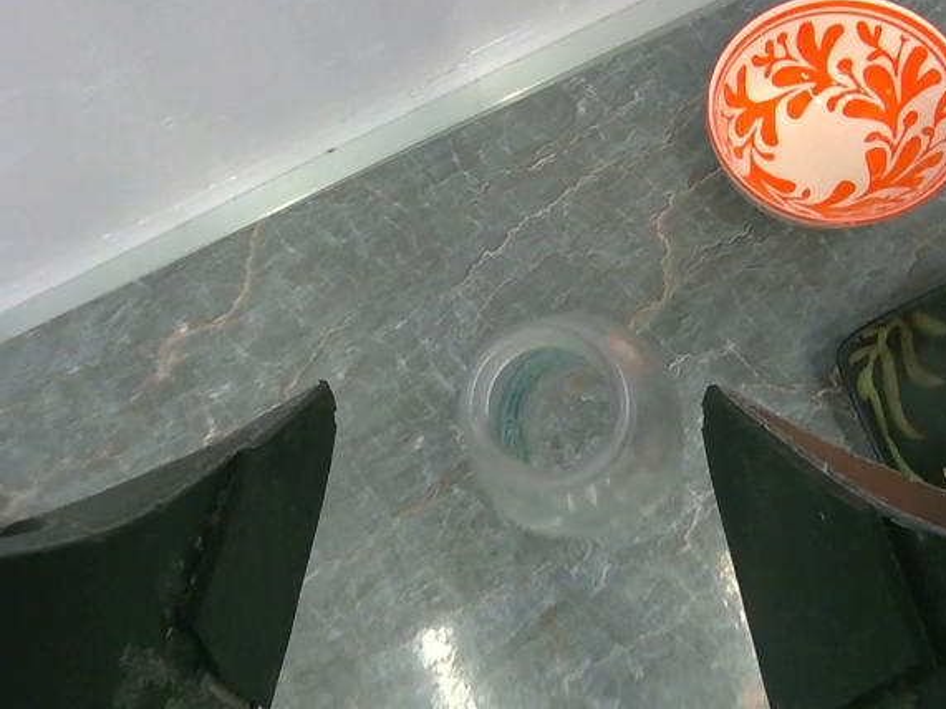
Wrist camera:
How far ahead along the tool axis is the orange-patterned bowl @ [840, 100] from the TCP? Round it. 0.22 meters.
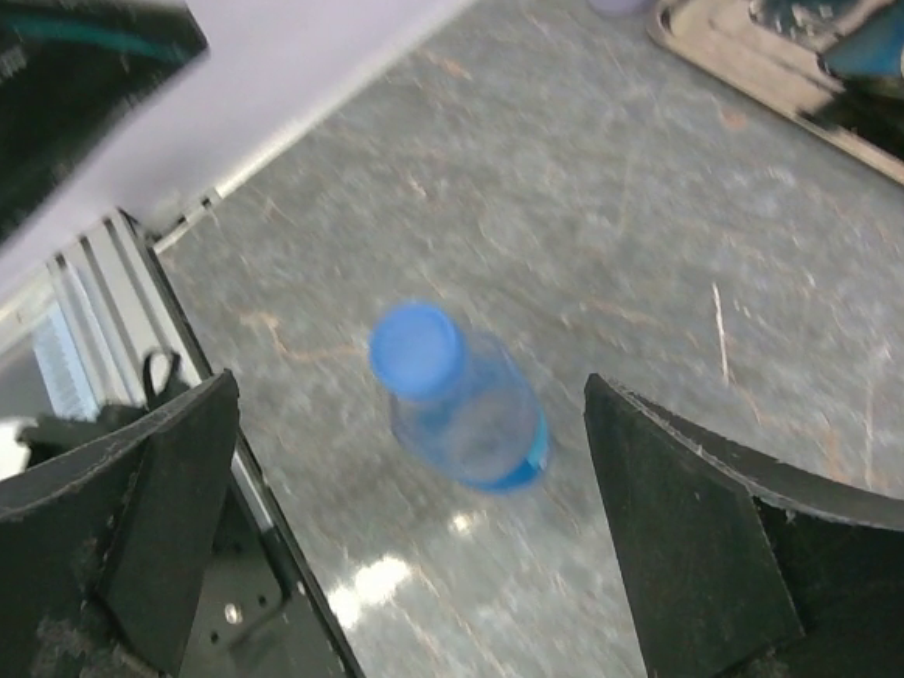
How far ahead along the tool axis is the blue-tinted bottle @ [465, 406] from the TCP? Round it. 0.04 meters.
